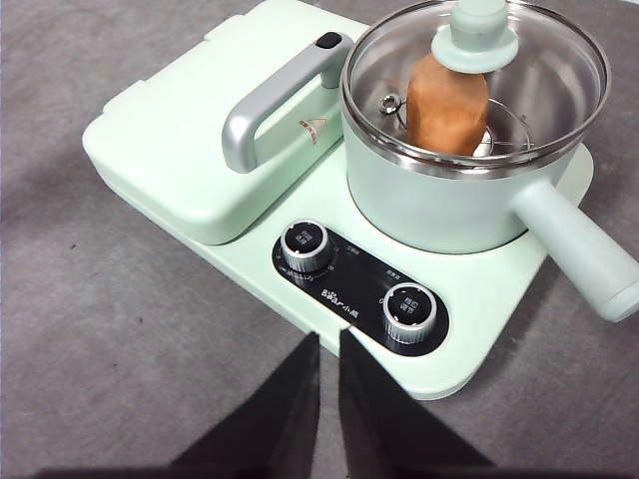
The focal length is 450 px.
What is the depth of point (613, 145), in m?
0.434
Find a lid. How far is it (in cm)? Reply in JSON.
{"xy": [549, 94], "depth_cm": 30.3}
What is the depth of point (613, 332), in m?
0.333
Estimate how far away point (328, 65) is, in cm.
33.8
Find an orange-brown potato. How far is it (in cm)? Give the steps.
Pixel: (446, 100)
Edge pixels: (406, 100), (487, 109)
Size in the image = sqrt((487 - 406)**2 + (109 - 100)**2) = 81 px
Real size ~ 5.2 cm
Distance from the camera = focal length * real size / size in the image = 450 * 5.2 / 81 = 28.9 cm
